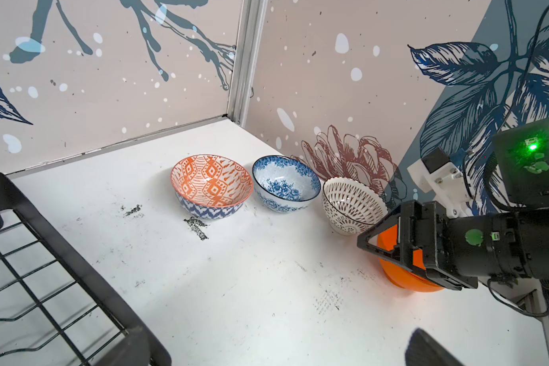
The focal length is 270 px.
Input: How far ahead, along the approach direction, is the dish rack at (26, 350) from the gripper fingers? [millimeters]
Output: about 91 millimeters
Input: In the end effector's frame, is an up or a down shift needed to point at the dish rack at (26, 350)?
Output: down
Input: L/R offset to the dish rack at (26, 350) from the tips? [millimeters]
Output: 215 millimeters to the left
